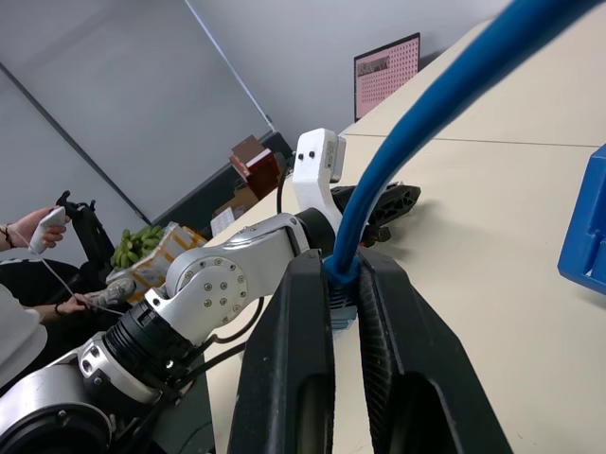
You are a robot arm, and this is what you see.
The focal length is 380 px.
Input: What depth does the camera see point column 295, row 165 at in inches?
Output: Point column 295, row 165 sits about 13.1 in away.
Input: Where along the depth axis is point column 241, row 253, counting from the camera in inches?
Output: Point column 241, row 253 sits about 10.7 in away.
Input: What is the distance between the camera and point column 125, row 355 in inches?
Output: It's roughly 9.9 in from the lens.
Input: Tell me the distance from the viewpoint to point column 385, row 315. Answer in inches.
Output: It's roughly 2.7 in from the lens.
